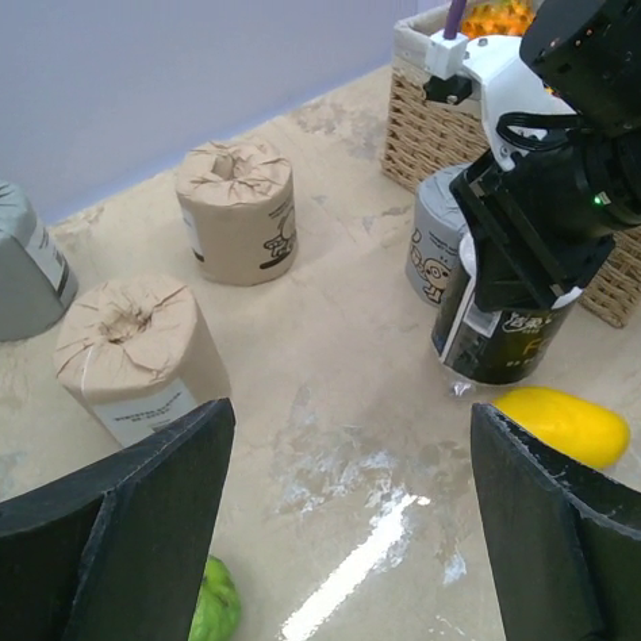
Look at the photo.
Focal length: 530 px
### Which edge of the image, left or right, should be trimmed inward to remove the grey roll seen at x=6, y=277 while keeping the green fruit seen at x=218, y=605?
left

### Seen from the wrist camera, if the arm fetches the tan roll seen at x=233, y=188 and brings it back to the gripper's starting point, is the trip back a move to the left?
no

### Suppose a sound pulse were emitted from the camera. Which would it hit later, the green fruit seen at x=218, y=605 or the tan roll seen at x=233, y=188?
the tan roll

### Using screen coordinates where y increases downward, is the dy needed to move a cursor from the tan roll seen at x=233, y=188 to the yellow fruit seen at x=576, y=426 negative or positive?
positive

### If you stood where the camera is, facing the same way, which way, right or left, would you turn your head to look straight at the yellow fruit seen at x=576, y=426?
right

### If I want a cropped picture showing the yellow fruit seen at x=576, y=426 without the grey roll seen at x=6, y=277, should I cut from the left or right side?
left

